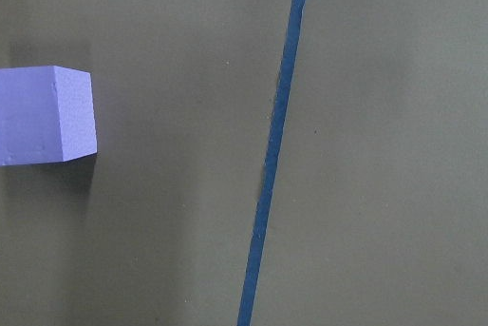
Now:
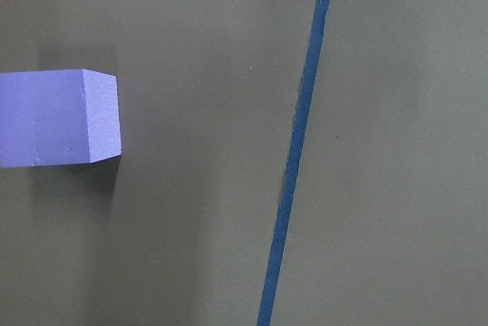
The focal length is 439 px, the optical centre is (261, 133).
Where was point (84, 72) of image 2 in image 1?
[55, 69]
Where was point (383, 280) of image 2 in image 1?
[362, 274]
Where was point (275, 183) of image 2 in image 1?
[254, 179]
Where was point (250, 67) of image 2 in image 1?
[227, 63]
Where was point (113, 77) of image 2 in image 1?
[87, 74]
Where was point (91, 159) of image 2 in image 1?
[64, 157]
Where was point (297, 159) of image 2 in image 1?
[276, 154]
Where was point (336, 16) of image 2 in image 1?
[313, 11]
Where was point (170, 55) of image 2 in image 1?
[145, 51]
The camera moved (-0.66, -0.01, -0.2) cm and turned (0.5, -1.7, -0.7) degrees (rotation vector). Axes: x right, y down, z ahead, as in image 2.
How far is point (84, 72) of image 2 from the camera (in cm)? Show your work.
Match in image 1: (55, 69)
Lens distortion: small
Corrected for the turn = (55, 69) rotated by (-0.5, 1.7, 0.7) degrees = (72, 71)
Shift in x = 72 − 84 = -12 px
Pixels from centre = 72 − 261 = -189 px
Depth = (focal length × move right − pixels from centre × move ahead) ÷ shift = (439 × (-0.66) − (-189) × (-0.2)) ÷ (-12) = (-289.74 − 37.8) ÷ (-12) = -327.54 ÷ (-12) = 27.3 cm
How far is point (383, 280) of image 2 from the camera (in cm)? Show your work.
Match in image 1: (362, 274)
Lens distortion: small
Corrected for the turn = (362, 274) rotated by (-0.5, 1.7, 0.7) degrees = (374, 281)
Shift in x = 374 − 383 = -9 px, too small to triangulate
Depth ≈ 34.3 cm
